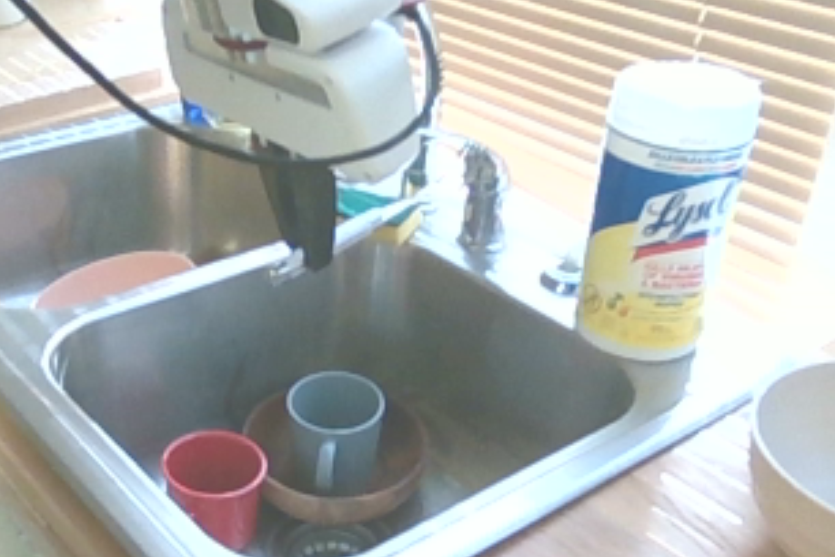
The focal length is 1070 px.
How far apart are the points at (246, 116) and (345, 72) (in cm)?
12.2
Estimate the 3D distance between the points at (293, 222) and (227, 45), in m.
0.130
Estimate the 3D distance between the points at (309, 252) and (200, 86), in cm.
12.3
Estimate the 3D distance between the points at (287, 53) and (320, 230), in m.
0.146
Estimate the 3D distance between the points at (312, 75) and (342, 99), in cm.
3.6
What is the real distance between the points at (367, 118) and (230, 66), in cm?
12.2
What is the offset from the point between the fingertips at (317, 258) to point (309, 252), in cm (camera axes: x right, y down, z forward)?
-0.6, -0.1, -1.8
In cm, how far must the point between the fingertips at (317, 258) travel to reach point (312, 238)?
3.1
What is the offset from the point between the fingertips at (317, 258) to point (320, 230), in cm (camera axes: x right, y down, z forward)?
0.1, -1.3, -2.9
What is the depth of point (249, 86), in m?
0.622
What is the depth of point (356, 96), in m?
0.539
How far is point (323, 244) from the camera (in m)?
0.690
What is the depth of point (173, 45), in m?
0.670
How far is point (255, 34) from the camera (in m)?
0.555
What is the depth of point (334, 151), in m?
0.586
